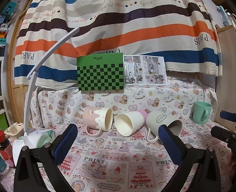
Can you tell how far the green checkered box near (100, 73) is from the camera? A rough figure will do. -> Somewhere near 33 centimetres.
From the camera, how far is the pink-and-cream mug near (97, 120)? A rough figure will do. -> It's 30 centimetres away.
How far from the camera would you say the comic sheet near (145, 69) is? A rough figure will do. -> I'd estimate 45 centimetres.
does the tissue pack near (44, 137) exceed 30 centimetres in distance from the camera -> No.
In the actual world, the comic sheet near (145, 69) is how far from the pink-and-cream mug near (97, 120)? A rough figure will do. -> Approximately 32 centimetres.
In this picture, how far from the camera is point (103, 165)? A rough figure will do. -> Around 18 centimetres.
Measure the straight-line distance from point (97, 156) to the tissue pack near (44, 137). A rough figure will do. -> Around 14 centimetres.
